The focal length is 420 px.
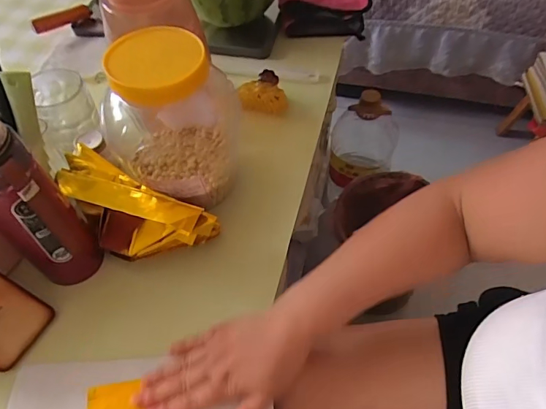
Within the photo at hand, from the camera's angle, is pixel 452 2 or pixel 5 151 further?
pixel 452 2

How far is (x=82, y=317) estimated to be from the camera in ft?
1.55

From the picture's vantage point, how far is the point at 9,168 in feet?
1.18

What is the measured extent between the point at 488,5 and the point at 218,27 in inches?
27.97

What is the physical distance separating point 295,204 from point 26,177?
12.25 inches

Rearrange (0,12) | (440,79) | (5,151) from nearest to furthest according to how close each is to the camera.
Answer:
(5,151), (0,12), (440,79)

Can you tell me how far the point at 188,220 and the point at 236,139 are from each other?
0.566ft

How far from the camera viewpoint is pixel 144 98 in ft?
1.33

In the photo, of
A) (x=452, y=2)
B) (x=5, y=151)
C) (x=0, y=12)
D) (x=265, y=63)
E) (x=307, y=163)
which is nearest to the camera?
(x=5, y=151)

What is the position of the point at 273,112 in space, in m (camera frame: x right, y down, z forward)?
(0.003, -0.129, 0.624)

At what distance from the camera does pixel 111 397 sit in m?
0.40

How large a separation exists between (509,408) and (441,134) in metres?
1.15

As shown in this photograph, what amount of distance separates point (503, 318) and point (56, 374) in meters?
0.42

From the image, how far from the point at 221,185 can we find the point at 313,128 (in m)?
0.19

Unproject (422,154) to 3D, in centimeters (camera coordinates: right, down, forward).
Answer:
(46.8, -15.3, 131.1)

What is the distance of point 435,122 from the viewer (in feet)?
4.26

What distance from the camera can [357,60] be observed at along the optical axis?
121.7 cm

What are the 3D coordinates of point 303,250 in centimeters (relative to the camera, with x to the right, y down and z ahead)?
(6.9, 10.3, 91.3)

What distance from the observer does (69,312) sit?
472 millimetres

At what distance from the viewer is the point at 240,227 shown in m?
0.55

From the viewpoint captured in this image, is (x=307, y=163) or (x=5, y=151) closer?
(x=5, y=151)

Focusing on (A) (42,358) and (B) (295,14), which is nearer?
(A) (42,358)

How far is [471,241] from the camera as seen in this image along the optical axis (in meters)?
0.38
